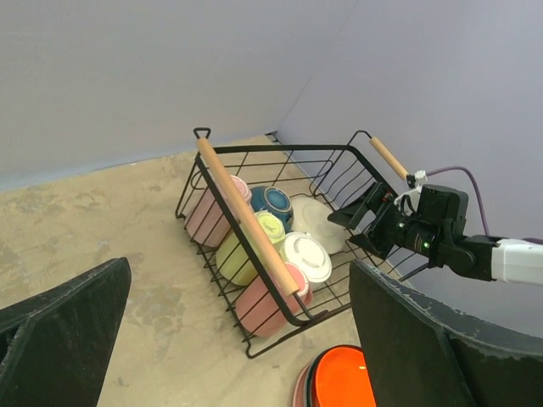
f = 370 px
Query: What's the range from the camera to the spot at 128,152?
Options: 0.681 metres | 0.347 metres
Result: 0.681 metres
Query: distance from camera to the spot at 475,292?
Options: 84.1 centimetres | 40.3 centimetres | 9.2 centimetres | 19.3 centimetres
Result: 84.1 centimetres
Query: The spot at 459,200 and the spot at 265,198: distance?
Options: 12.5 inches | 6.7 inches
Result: 12.5 inches
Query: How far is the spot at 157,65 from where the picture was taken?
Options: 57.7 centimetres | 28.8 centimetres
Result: 57.7 centimetres
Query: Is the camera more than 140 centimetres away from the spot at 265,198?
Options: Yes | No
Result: No
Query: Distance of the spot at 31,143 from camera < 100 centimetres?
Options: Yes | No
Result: Yes
